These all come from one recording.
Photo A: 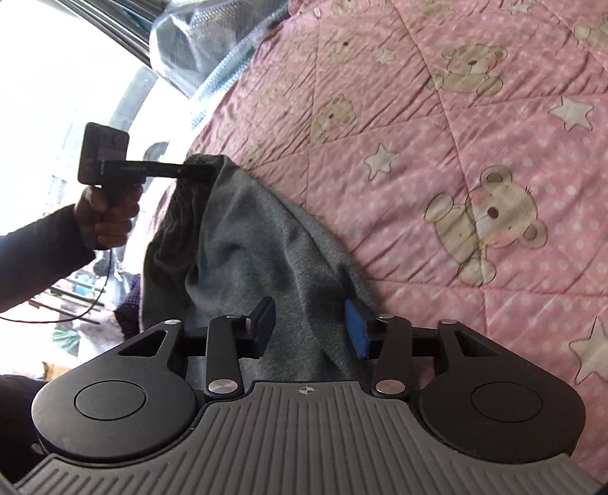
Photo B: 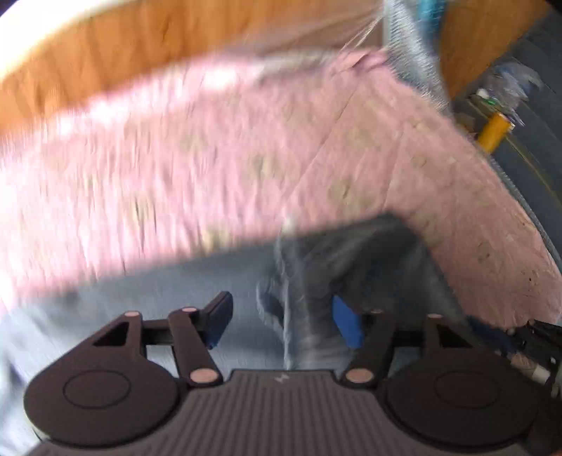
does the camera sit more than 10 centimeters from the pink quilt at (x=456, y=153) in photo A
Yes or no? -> Yes.
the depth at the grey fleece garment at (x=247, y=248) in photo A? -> 20.0 centimeters.
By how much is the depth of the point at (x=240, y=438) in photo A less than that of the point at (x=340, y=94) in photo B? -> 36.8 centimeters.
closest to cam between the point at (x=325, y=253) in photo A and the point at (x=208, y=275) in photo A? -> The point at (x=325, y=253) in photo A.
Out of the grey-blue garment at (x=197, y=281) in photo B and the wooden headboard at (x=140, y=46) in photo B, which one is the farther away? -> The wooden headboard.
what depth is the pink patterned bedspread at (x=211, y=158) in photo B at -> 30.9 centimeters.
